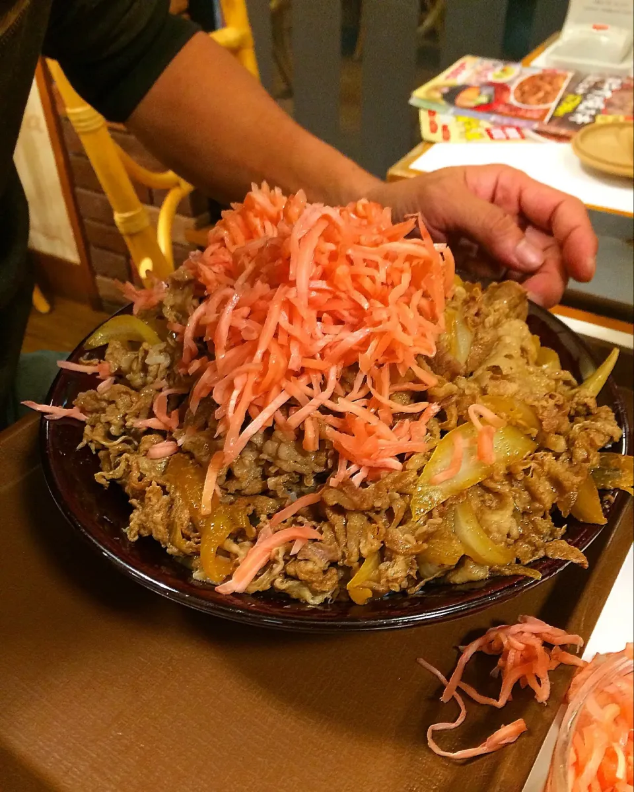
| direct distance the pile of beef at (348, 503)–the glossy black bowl at (278, 607) | 5.6 cm. |
| depth reading for pixel (366, 483) | 45.3 cm. |
| farther one between the magazine at (494, 92) and the pile of beef | The magazine. |
| the shredded pink ginger at (316, 326) range from camera | 46.2 cm. |
| the glossy black bowl distance from lens | 42.9 cm. |
| distance the shredded pink ginger at (316, 326) to the magazine at (494, 92) | 56.5 cm. |
| pixel (45, 625) distance to camera | 47.1 cm. |
| distance between pixel (366, 483) and pixel (160, 378) | 12.9 cm. |
